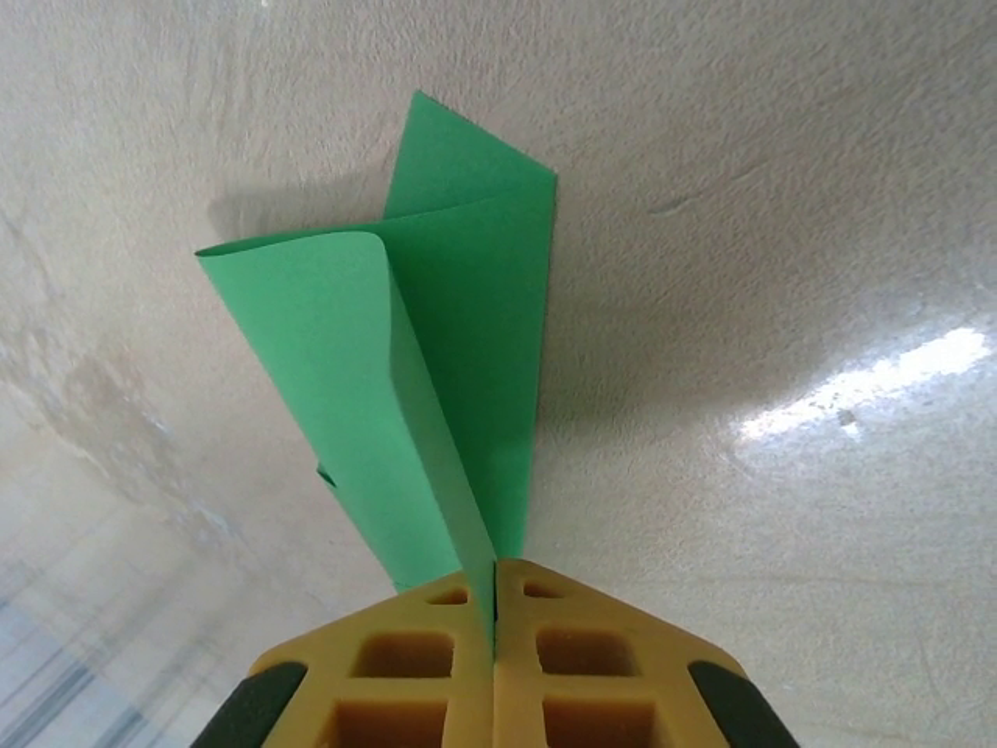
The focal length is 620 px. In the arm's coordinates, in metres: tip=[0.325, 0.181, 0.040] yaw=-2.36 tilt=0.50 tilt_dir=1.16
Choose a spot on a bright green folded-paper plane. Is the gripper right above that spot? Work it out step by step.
Bright green folded-paper plane: at (396, 328)
Going straight down, the gripper lands at: (571, 468)
Offset right in the image ~ -0.031 m
Offset up in the image ~ 0.026 m
Image right, in the arm's axes = (cos(yaw), sin(yaw)) = (cos(-2.36), sin(-2.36)) = (-0.710, -0.704)
Image up, in the arm's axes = (-sin(yaw), cos(yaw)) = (0.704, -0.710)
Move = offset right * image right + offset up * image up = -0.031 * (-0.710, -0.704) + 0.026 * (0.704, -0.710) = (0.040, 0.003) m
Goal = tip + move = (0.325, 0.181) + (0.040, 0.003) = (0.365, 0.184) m
Length of the move = sqrt(0.040**2 + 0.003**2) = 0.040 m
Lined up (within 0.02 m)? 0.040 >= 0.02, so no
